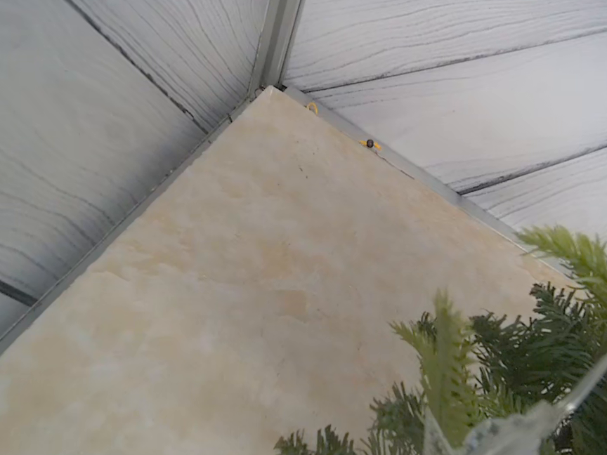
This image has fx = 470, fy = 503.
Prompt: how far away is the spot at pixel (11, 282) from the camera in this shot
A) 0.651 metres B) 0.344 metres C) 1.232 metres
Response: B)

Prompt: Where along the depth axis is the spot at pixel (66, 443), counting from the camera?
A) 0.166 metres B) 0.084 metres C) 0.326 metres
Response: C)

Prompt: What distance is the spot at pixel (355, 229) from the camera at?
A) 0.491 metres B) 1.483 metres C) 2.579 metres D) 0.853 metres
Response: A)

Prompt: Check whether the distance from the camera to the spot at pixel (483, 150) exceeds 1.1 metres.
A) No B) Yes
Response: A)

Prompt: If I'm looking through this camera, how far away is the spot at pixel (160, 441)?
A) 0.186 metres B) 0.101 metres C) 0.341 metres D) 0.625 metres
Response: C)

